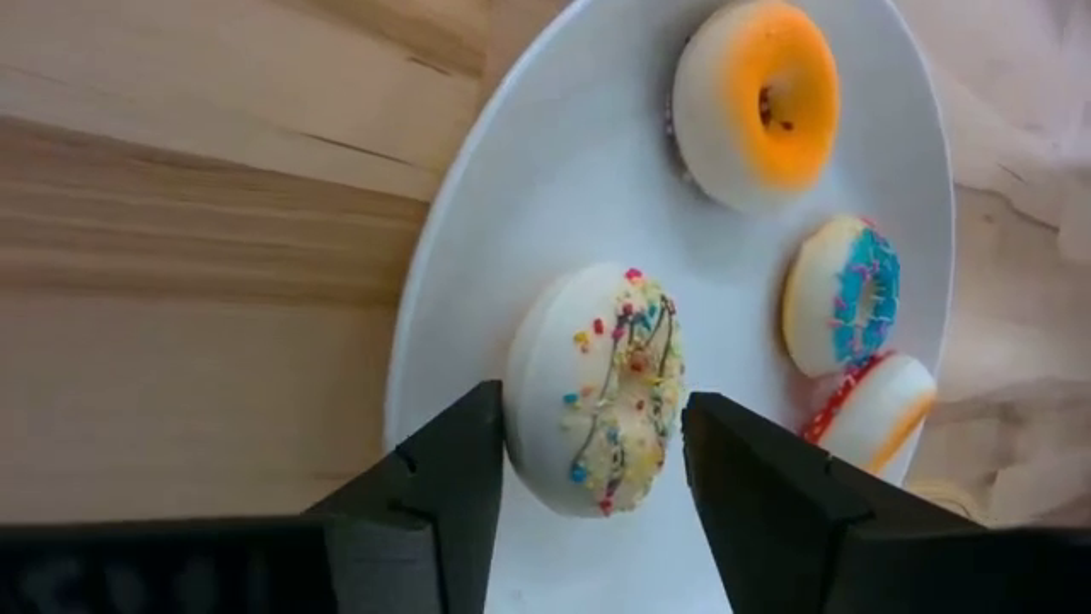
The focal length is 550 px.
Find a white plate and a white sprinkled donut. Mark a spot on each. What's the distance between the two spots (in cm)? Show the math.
White plate: pixel (513, 205), depth ≈ 10.5 cm
White sprinkled donut: pixel (600, 388), depth ≈ 9.4 cm
Difference in the image plane ≈ 3.7 cm
Depth difference = 10.5 − 9.4 = 1.1 cm
Straight-line distance = √(difference in the image plane² + depth difference²) = √(3.7² + 1.1²) = 3.9 cm
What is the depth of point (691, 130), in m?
0.118
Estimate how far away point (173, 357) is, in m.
0.085
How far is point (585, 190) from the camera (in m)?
0.119
